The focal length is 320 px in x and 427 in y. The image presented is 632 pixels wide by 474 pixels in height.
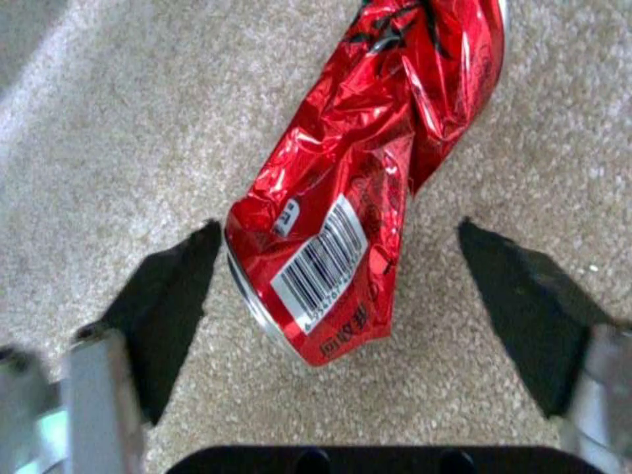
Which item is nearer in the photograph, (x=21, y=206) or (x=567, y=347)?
(x=567, y=347)

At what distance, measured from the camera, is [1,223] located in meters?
0.224

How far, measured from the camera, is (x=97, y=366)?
6.6 cm

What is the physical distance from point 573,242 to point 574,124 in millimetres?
39

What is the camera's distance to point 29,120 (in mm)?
235

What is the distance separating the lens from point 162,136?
0.644 ft

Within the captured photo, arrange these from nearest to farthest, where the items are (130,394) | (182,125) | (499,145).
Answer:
(130,394) → (499,145) → (182,125)

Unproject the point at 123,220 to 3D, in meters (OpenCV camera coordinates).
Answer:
(-0.117, -0.008, 0.193)

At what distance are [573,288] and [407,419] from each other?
0.075 m

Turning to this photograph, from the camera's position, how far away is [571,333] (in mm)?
76

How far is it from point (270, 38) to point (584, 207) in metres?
0.167

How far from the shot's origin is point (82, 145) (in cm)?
21.5

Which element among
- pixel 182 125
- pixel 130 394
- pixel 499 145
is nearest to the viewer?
pixel 130 394

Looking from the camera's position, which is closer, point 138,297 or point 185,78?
point 138,297

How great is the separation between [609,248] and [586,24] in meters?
0.077

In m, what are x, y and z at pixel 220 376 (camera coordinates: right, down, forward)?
(-0.048, 0.052, 0.159)

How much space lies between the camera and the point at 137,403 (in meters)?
0.072

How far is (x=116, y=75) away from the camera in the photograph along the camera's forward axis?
21.7 cm

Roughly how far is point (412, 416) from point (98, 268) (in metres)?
0.186

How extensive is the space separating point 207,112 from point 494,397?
0.597 ft

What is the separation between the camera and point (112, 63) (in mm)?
221

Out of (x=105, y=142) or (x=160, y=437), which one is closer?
(x=160, y=437)

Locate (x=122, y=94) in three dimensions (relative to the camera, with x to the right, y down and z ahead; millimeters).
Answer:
(-130, -71, 213)
